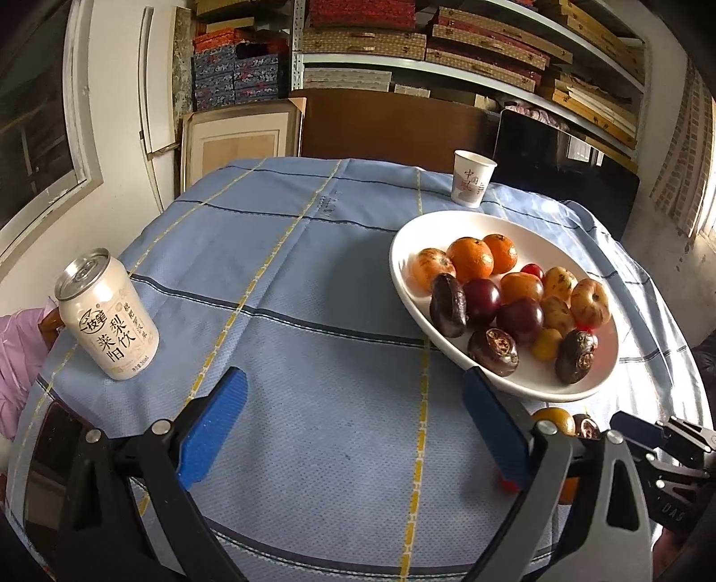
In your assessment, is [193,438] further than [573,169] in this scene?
No

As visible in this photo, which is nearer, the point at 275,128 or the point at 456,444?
the point at 456,444

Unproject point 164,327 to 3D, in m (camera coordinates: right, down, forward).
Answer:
(-0.169, 0.028, 0.201)

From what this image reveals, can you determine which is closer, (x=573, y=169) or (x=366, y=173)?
(x=366, y=173)

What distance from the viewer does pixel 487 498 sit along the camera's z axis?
123 mm

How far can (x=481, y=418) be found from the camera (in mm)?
89

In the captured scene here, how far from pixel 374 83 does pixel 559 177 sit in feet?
3.179

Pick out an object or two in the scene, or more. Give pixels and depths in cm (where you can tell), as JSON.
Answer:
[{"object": "drink can", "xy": [108, 320]}, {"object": "paper cup", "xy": [472, 179], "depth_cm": 38.2}]

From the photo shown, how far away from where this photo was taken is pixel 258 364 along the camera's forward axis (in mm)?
188

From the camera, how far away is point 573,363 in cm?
15.5

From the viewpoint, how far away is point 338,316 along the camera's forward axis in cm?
22.7

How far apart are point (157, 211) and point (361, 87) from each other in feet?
3.832

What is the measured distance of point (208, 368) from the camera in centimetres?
18.0

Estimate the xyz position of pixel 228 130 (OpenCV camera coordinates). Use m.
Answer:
(-0.594, -0.778, 1.037)

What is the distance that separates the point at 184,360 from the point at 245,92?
1.432 m

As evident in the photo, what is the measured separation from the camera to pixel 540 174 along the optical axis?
96.6 centimetres

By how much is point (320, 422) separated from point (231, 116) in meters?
1.374

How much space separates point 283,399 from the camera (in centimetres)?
17.0
